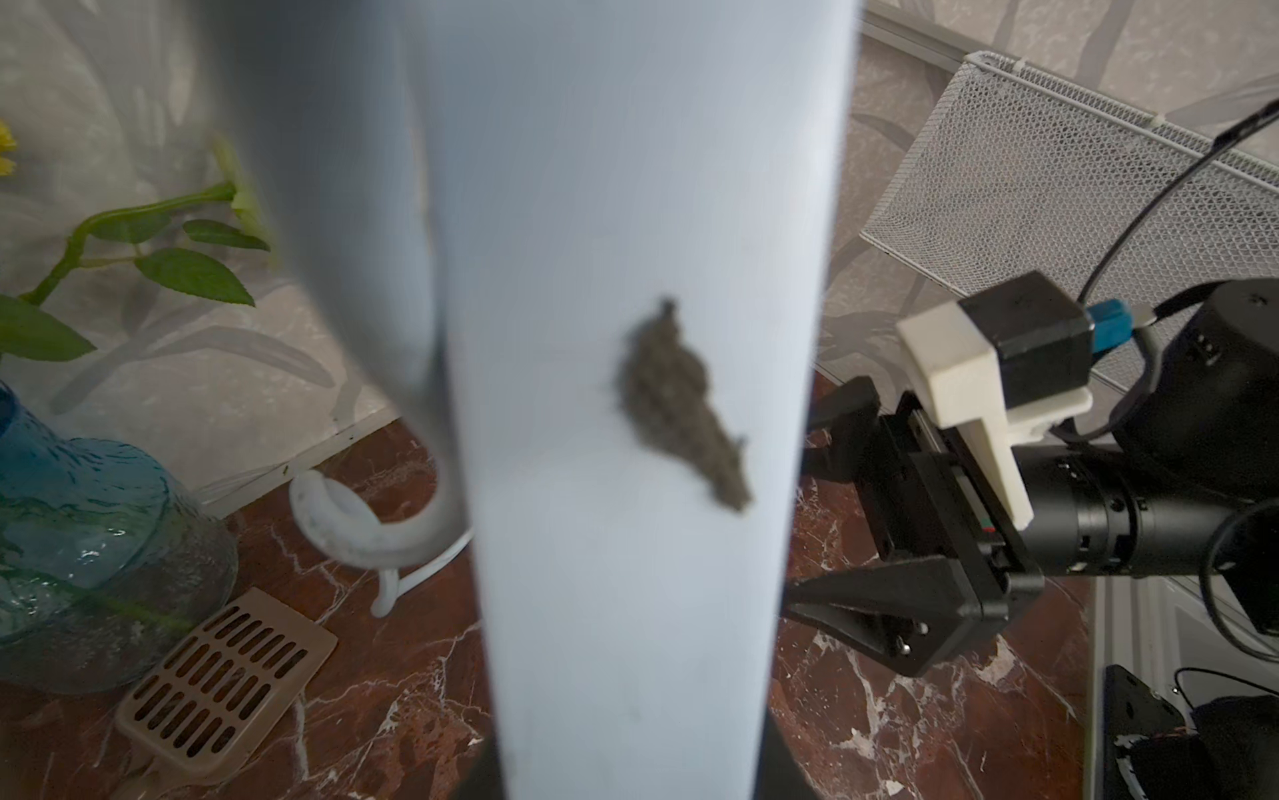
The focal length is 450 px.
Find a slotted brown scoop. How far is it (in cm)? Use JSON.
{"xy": [197, 715], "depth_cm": 29.4}
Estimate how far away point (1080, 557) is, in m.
0.20
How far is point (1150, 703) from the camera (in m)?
0.46
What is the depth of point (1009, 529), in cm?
18.3
